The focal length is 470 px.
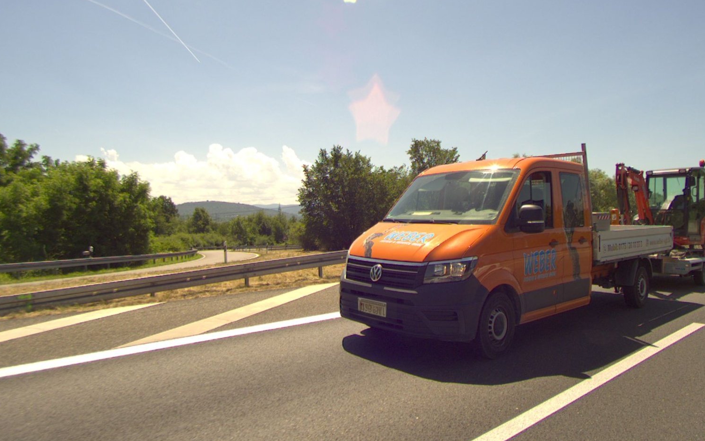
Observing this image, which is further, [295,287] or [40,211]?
[40,211]

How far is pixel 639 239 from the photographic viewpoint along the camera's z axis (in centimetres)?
765

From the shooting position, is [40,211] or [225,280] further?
[40,211]

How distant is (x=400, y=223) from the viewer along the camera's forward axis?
6.36m

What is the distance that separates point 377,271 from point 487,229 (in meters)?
1.47

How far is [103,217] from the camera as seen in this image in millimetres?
26738

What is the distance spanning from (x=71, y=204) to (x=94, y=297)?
76.3 feet

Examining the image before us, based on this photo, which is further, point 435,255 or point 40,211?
point 40,211

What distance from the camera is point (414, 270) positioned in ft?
17.9

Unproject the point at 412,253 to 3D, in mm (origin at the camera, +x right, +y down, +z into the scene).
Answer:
(709, 369, 5489)

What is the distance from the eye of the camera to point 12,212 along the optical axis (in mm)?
22675

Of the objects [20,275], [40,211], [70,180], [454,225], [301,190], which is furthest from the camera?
[301,190]

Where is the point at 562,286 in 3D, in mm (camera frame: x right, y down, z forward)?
(2641, 792, 5900)

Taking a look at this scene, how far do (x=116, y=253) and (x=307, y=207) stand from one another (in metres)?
15.6

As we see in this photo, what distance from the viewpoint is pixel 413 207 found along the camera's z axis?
6.83 metres

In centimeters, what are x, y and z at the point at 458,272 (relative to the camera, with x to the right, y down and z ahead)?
(116, 55, 510)

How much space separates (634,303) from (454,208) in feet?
13.4

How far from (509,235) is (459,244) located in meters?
0.58

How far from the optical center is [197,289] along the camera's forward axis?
9333mm

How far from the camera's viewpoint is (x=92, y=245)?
26273 millimetres

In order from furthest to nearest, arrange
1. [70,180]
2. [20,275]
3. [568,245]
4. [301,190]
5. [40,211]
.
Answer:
1. [301,190]
2. [70,180]
3. [40,211]
4. [20,275]
5. [568,245]

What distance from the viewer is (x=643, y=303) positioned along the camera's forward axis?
8041mm

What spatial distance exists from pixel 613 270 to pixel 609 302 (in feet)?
1.82
